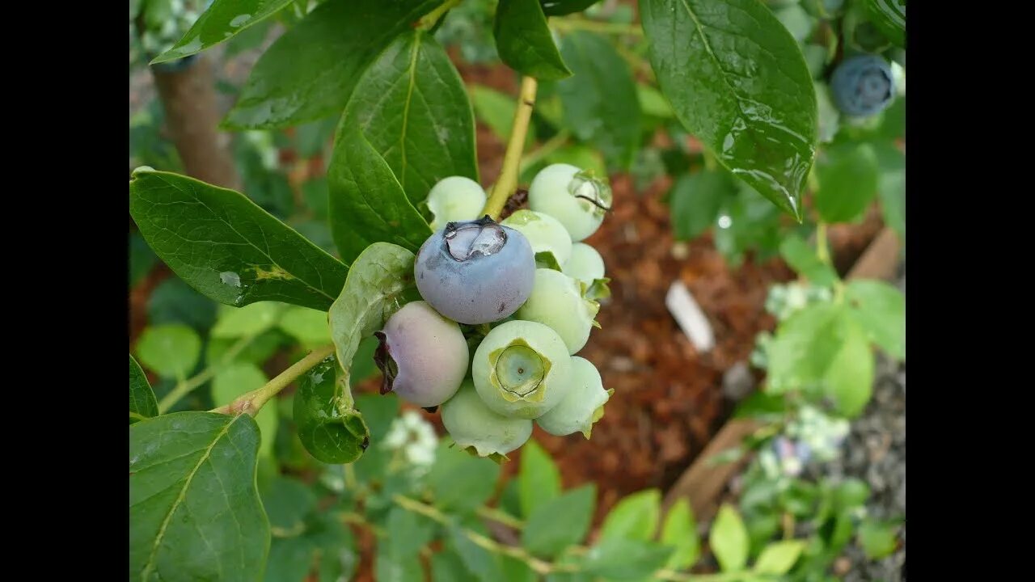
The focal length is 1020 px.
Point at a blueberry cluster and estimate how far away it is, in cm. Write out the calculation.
Pixel: (504, 315)
Edge pixels: (469, 449), (546, 168)
Size in the image = √((546 − 469)² + (449 − 168)²) = 291 px
Physical size ≈ 3.9 cm
Distance = focal length × physical size / size in the image = 1020 × 3.9 / 291 = 13.7 cm
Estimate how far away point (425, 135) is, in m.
0.175
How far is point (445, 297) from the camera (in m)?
0.133
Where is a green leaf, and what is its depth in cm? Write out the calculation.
Pixel: (229, 244)
Edge pixels: (129, 192), (335, 297)
Size in the image = √((335 − 129)² + (297 − 192)²) = 231 px
Physical size ≈ 3.2 cm
Distance = focal length × physical size / size in the image = 1020 × 3.2 / 231 = 14.1 cm
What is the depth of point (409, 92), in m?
0.175
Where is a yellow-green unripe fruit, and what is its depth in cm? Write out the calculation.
Pixel: (521, 369)
Edge pixels: (479, 394), (564, 345)
Size in the image = √((564 − 479)² + (394 − 345)²) = 98 px
Physical size ≈ 1.3 cm
Distance = focal length × physical size / size in the image = 1020 × 1.3 / 98 = 13.5 cm
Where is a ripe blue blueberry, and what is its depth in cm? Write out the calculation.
Pixel: (475, 271)
Edge pixels: (413, 272), (534, 269)
Size in the image = √((534 − 413)² + (272 − 269)²) = 121 px
Physical size ≈ 1.6 cm
Distance = focal length × physical size / size in the image = 1020 × 1.6 / 121 = 13.5 cm
